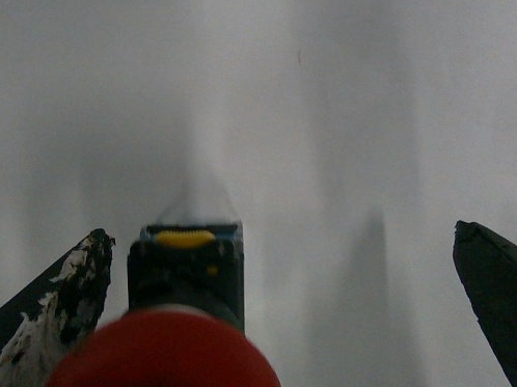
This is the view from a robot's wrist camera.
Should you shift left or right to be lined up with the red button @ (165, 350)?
left
